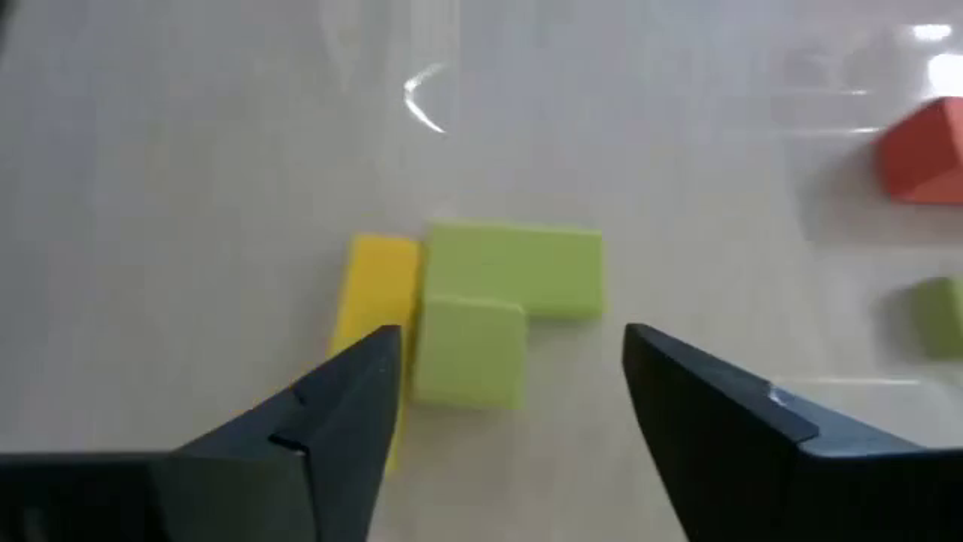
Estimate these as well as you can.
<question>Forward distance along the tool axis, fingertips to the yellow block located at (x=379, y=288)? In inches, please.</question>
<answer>About 1.5 in.</answer>
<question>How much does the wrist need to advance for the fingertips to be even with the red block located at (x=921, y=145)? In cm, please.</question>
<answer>About 8.4 cm.</answer>
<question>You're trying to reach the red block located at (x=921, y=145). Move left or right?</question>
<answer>Right.</answer>
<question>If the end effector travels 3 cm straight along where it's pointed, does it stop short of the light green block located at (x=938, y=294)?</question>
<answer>Yep.</answer>
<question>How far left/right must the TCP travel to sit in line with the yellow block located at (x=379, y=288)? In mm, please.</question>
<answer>40 mm to the left.</answer>
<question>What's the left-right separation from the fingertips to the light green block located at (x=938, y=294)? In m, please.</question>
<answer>0.151 m to the right.</answer>
